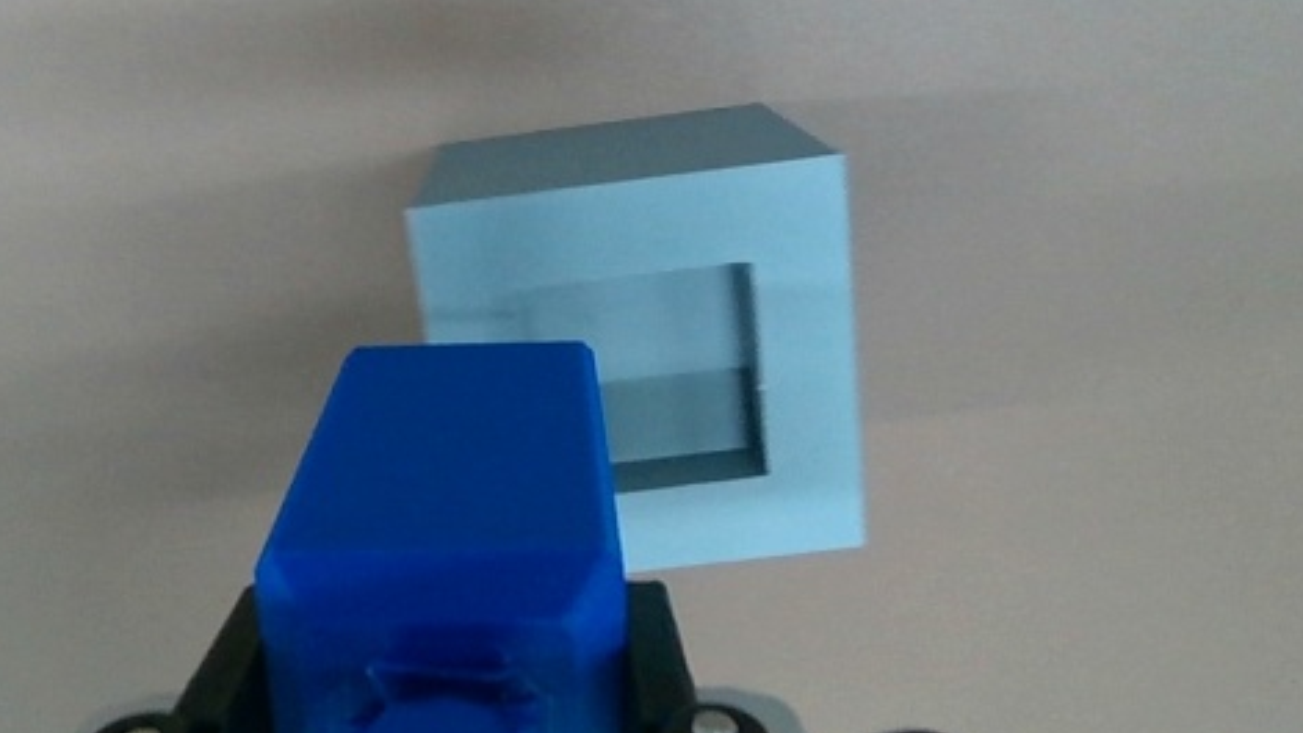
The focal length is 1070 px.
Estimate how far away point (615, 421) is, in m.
0.24
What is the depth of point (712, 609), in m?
0.33
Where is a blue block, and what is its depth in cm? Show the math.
Location: (441, 565)
Edge pixels: (261, 624), (624, 615)
Size in pixels = √((624 − 261)² + (624 − 615)²) = 363 px
Real size ≈ 4.4 cm
Distance from the camera = focal length × real size / size in pixels = 1070 × 4.4 / 363 = 13.0 cm
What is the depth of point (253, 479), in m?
0.32
